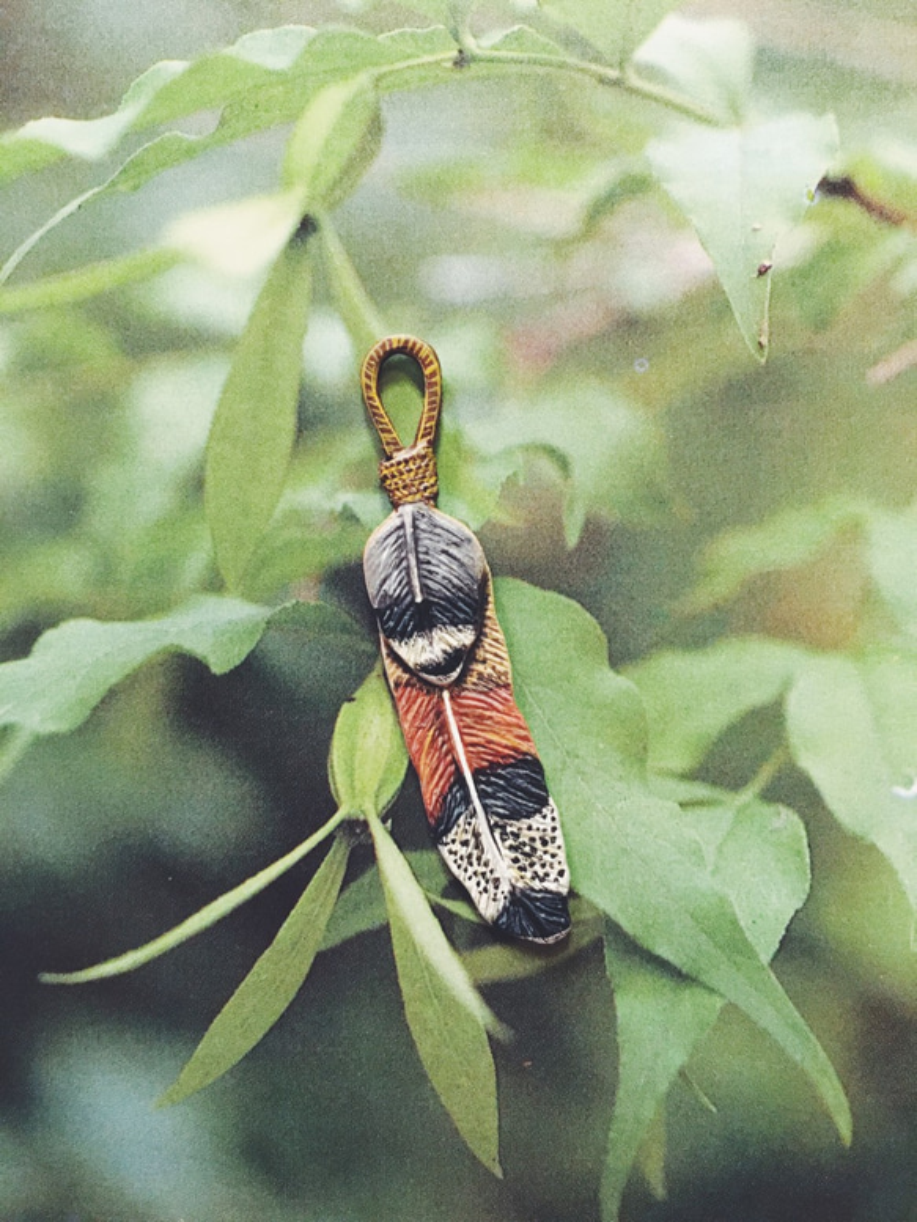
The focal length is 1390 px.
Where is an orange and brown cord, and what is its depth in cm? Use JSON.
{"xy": [419, 455], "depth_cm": 14.9}
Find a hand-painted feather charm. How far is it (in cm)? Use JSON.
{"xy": [456, 684], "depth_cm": 14.8}
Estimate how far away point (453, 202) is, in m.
0.156
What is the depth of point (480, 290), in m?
0.156
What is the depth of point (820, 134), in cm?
14.5
